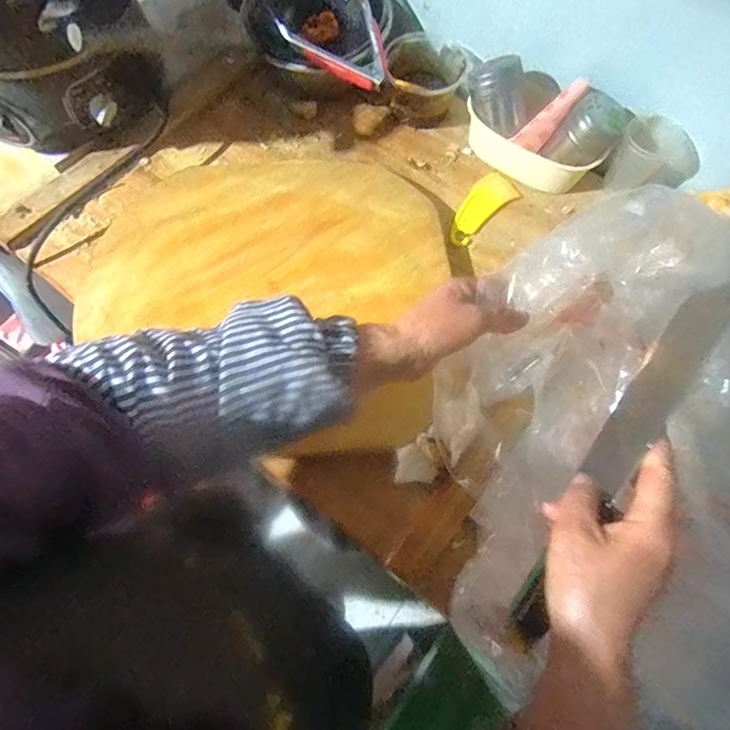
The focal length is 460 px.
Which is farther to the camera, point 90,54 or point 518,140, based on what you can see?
point 518,140

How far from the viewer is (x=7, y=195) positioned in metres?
0.540

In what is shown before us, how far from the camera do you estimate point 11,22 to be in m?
0.415

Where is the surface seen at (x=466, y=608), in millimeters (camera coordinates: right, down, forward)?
(86, 205, 388)

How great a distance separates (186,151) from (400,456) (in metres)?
0.455

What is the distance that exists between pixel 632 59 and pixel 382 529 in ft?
1.988

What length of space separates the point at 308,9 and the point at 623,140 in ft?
1.373

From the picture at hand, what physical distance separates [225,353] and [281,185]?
330 millimetres

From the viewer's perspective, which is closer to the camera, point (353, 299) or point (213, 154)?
point (353, 299)

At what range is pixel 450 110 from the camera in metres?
0.600

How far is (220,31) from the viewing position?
1.886 ft

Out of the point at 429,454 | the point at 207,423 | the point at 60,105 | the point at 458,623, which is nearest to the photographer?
the point at 207,423

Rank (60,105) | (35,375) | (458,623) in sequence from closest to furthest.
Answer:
(35,375) < (458,623) < (60,105)

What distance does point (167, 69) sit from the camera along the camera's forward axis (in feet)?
1.874

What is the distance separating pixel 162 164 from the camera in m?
0.563

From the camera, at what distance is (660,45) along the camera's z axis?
0.530 m

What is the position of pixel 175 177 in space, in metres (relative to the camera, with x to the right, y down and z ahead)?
(-0.225, -0.224, 0.548)

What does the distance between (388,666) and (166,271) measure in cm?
83.0

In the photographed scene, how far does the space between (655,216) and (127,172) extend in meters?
0.558

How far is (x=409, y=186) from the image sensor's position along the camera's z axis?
549mm

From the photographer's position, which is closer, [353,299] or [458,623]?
[458,623]

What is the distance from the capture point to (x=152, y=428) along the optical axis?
0.266 m

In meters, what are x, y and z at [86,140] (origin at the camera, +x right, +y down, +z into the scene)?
(-0.322, -0.260, 0.532)
